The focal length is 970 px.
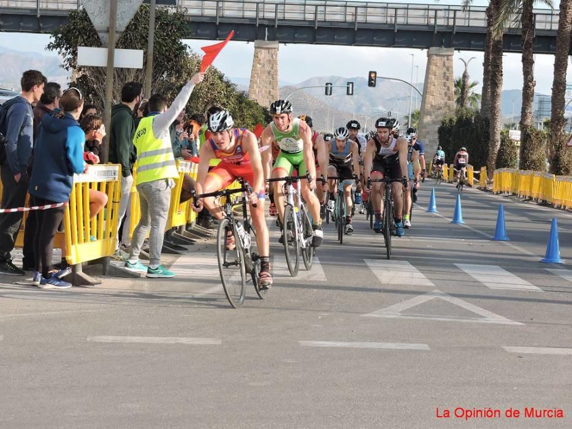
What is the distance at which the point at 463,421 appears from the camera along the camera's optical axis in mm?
5246

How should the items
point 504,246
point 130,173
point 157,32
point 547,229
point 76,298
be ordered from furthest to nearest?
point 157,32 > point 547,229 > point 504,246 > point 130,173 > point 76,298

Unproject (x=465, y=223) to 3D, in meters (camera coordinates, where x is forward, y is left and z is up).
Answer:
(21.80, -4.04, -0.20)

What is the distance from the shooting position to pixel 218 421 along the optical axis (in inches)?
201

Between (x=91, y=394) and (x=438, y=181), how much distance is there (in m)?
50.0

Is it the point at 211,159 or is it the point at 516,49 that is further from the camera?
the point at 516,49

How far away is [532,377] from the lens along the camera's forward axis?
6.40 meters

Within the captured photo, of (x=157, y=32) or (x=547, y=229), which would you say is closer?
(x=547, y=229)

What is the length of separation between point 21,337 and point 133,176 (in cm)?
513

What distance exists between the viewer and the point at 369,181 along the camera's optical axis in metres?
14.2

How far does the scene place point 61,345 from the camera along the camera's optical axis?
6926 mm

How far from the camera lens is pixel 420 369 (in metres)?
6.52

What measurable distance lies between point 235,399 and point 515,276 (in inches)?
297

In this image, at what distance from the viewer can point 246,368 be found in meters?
6.38

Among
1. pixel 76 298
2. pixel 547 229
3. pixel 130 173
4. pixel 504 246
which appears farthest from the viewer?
pixel 547 229

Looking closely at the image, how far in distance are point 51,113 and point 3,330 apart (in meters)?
2.87

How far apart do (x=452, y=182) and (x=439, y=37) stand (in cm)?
1417

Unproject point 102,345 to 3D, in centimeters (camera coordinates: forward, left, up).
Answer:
(696, 132, -94)

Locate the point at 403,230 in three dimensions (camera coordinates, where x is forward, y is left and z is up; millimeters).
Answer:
(16766, -2038, -271)

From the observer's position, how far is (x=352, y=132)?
17906mm

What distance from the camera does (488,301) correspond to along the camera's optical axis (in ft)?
32.6

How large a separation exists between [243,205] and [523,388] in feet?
13.6

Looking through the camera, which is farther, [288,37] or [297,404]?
[288,37]
